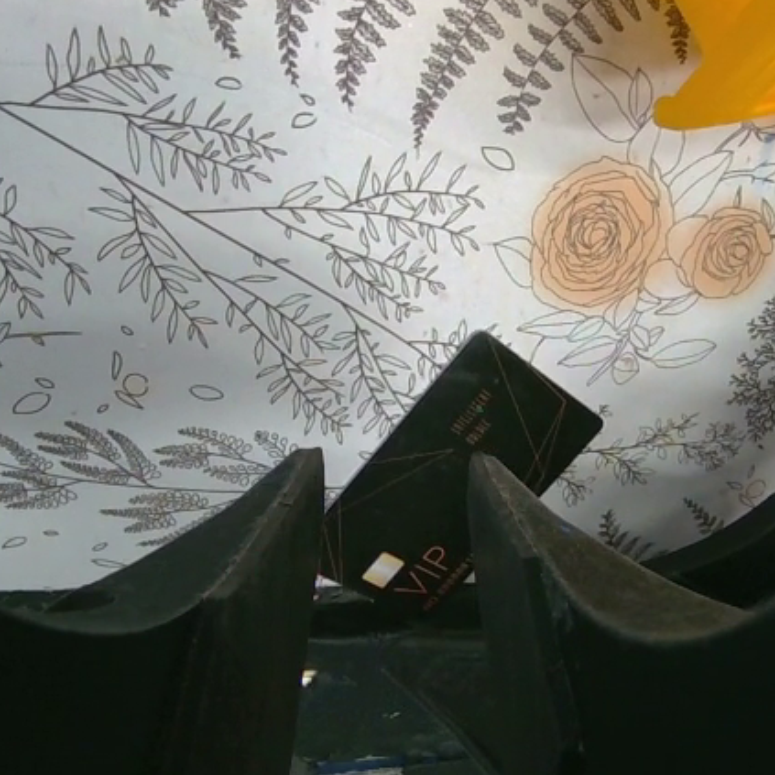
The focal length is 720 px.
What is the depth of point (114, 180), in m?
0.15
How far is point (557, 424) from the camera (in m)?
0.21
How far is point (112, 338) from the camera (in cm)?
16.5
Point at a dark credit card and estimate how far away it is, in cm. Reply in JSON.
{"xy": [398, 523], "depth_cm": 21.0}
